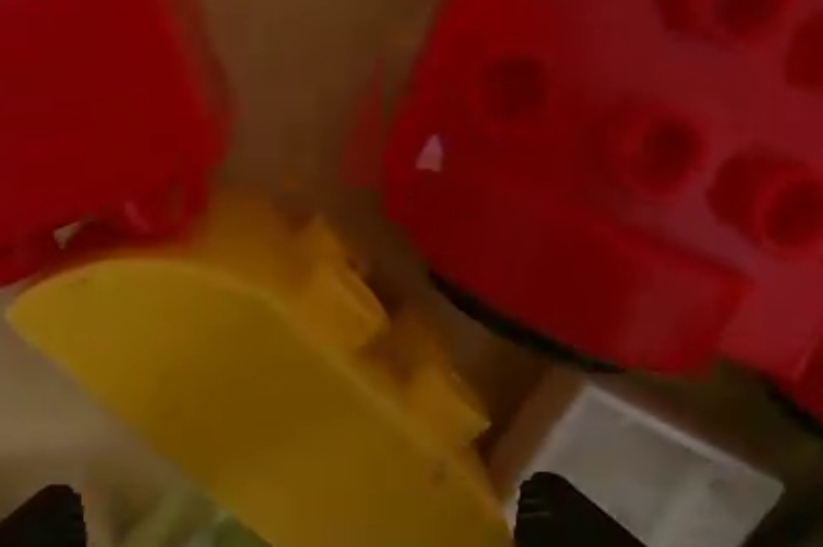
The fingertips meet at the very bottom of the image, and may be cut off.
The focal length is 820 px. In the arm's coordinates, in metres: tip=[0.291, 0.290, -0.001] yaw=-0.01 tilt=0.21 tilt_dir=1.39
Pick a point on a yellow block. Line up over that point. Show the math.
Yellow block: pixel (283, 431)
Where the gripper would land: (304, 524)
Offset right in the image ~ -0.002 m
Offset up in the image ~ 0.019 m
Image right, in the arm's axes = (cos(yaw), sin(yaw)) = (cos(-0.01), sin(-0.01)) = (1.000, -0.010)
Image up, in the arm's axes = (-sin(yaw), cos(yaw)) = (0.010, 1.000)
Move = offset right * image right + offset up * image up = -0.002 * (1.000, -0.010) + 0.019 * (0.010, 1.000) = (-0.002, 0.019) m
Goal = tip + move = (0.291, 0.290) + (-0.002, 0.019) = (0.289, 0.309) m
Distance to move = sqrt((-0.002)**2 + 0.019**2) = 0.019 m
Already lined up (within 0.02 m)? 0.019 < 0.02, so yes
